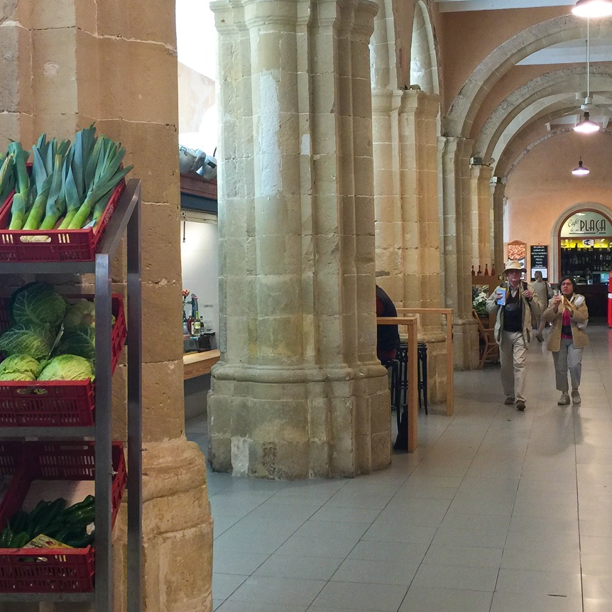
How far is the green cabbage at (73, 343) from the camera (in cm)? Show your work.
Edge pixels: (51, 353), (95, 353)
True span ≈ 12.4 cm
Apparent span = 95 − 51 = 44 px
Focal length ≈ 1030 px
Distance from the camera = focal length × true span ÷ apparent span = 1030 × 12.4 ÷ 44 = 290.3 cm
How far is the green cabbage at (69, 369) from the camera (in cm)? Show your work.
Edge pixels: (38, 375), (94, 374)
True span ≈ 14.9 cm
Apparent span = √((94 − 38)² + (375 − 374)²) = 56 px
Distance from the camera = focal length × true span ÷ apparent span = 1030 × 14.9 ÷ 56 = 274.1 cm
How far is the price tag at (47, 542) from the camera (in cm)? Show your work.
Edge pixels: (24, 544), (73, 547)
True span ≈ 13.4 cm
Apparent span = √((73 − 24)² + (547 − 544)²) = 49 px
Distance from the camera = focal length × true span ÷ apparent span = 1030 × 13.4 ÷ 49 = 281.7 cm
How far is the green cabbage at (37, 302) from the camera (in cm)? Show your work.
Edge pixels: (8, 304), (67, 304)
True span ≈ 16.5 cm
Apparent span = 67 − 8 = 59 px
Distance from the camera = focal length × true span ÷ apparent span = 1030 × 16.5 ÷ 59 = 288.1 cm
